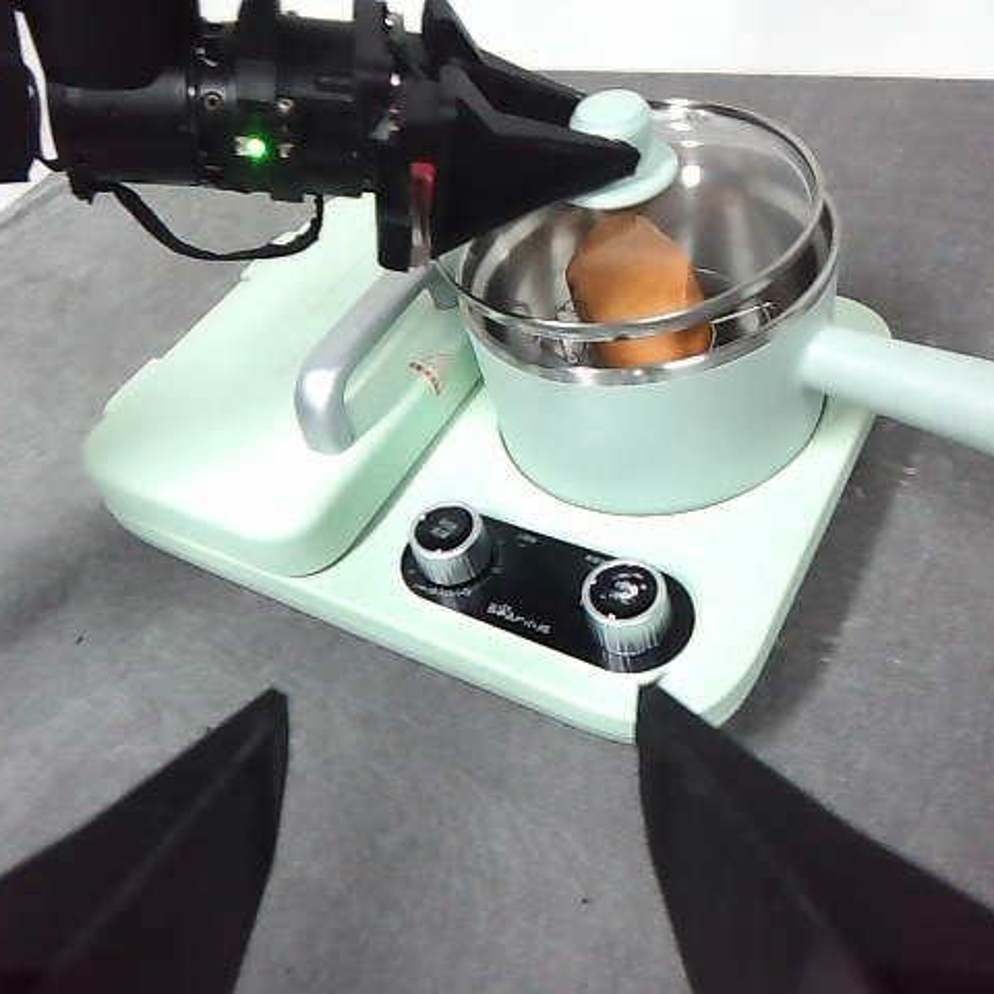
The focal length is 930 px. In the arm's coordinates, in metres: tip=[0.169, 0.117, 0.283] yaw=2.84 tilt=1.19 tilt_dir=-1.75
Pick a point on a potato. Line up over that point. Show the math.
Potato: pixel (634, 278)
Going straight down, the gripper lands: below the image
Gap right in the image ≈ 0.041 m
Gap up in the image ≈ 0.267 m
Image right, in the arm's axes = (cos(yaw), sin(yaw)) = (cos(2.84), sin(2.84)) = (-0.955, 0.297)
Image up, in the arm's axes = (-sin(yaw), cos(yaw)) = (-0.297, -0.955)
Move = gap right × image right + gap up × image up = 0.041 × (-0.955, 0.297) + 0.267 × (-0.297, -0.955) = (-0.118, -0.243) m
New position = tip + move = (0.169, 0.117) + (-0.118, -0.243) = (0.051, -0.126) m
Length of the move = √((-0.118)² + (-0.243)²) = 0.270 m
Lined up before the move (within 0.02 m)? 0.270 ≥ 0.02, so no
